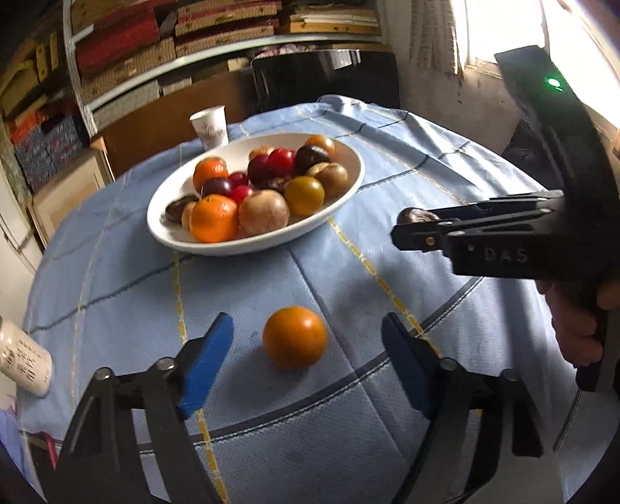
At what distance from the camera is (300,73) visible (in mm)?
1006

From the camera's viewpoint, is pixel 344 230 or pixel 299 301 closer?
pixel 299 301

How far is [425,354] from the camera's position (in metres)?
0.076

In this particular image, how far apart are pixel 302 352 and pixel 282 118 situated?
1.832 ft

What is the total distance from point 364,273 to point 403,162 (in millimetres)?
218

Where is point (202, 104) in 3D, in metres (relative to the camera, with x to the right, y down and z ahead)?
(-0.540, -0.778, 0.966)

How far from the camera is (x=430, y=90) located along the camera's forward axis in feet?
3.696

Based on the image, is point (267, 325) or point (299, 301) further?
point (299, 301)

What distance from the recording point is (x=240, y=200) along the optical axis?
216mm

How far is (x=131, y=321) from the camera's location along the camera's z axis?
172 millimetres

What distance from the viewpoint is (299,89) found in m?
1.063

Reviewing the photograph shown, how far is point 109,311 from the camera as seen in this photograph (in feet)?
0.594

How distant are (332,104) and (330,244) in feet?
1.753

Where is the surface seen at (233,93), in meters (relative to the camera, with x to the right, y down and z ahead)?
(-0.385, -0.851, 1.001)

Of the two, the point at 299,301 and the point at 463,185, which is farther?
the point at 463,185

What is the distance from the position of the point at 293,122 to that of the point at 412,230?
0.468m

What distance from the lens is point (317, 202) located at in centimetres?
20.8

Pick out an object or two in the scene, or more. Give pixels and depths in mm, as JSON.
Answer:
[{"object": "fruit", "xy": [412, 214], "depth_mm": 167}, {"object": "orange", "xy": [294, 337], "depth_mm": 122}]
